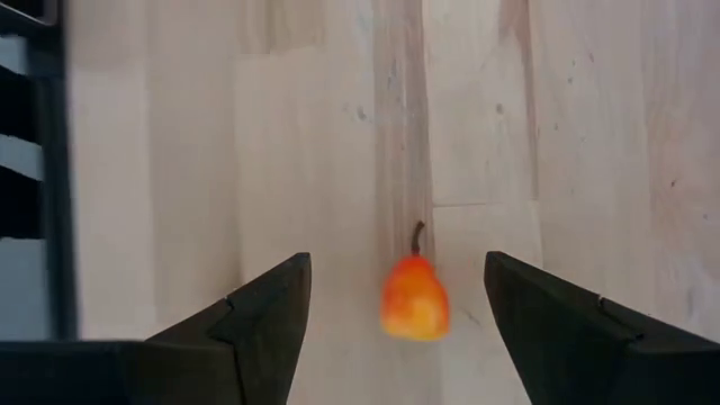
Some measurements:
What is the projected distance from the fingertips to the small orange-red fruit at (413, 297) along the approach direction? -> 0.024 m
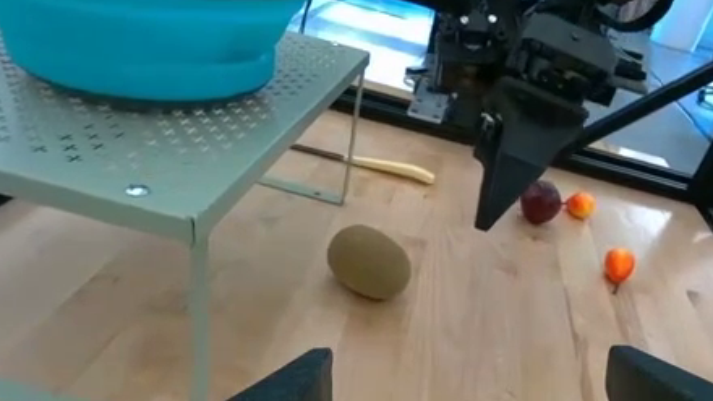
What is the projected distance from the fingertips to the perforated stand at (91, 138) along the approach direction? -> 0.150 m
